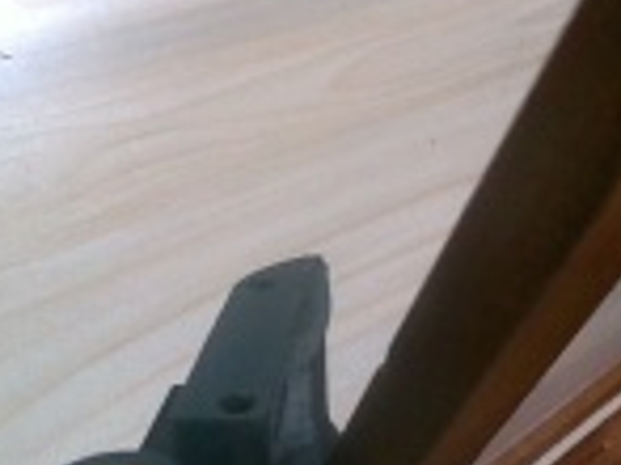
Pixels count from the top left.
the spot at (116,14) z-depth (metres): 0.300
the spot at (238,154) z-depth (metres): 0.273
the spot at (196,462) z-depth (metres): 0.073
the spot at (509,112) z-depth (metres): 0.320
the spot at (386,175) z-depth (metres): 0.283
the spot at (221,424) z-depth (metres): 0.073
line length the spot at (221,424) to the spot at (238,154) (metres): 0.204
